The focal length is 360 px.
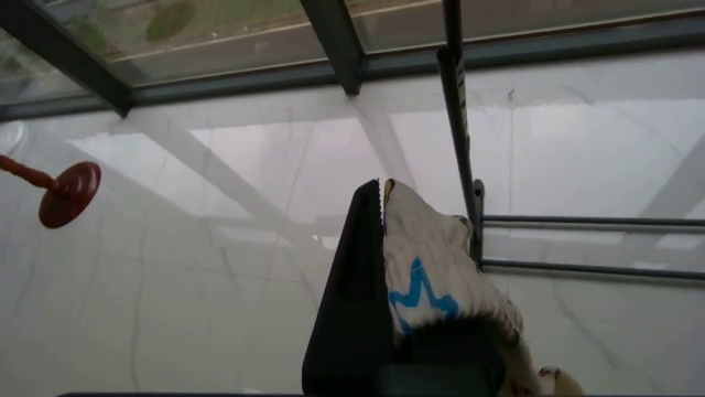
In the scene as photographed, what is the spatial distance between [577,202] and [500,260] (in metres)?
0.297

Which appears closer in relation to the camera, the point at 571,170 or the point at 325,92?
the point at 571,170

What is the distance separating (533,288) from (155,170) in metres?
1.734

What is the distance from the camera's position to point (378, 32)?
145.7 centimetres

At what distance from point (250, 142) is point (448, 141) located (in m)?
0.894

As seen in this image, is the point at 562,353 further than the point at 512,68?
No

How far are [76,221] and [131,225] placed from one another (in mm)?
408

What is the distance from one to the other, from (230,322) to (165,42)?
1362mm

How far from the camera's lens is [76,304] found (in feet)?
5.152

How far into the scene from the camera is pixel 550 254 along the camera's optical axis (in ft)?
3.391

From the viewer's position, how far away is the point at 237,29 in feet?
5.116

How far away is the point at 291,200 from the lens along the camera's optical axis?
1437mm

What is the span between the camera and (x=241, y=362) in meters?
1.203

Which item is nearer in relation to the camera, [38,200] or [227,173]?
[227,173]

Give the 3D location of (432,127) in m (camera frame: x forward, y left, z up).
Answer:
(1.364, -0.320, 0.274)

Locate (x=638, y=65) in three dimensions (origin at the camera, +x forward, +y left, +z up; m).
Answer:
(1.188, -0.974, 0.449)

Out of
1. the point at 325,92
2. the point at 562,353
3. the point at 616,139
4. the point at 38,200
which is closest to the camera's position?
the point at 562,353

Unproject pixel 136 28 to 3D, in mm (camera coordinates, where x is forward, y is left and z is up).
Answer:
(1673, 999, 806)

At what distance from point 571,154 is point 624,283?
16.46 inches

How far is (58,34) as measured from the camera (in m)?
1.777

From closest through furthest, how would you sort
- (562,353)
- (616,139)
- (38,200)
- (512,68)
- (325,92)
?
(562,353)
(616,139)
(512,68)
(325,92)
(38,200)

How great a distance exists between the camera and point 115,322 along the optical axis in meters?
1.459

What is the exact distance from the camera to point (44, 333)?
5.090 feet
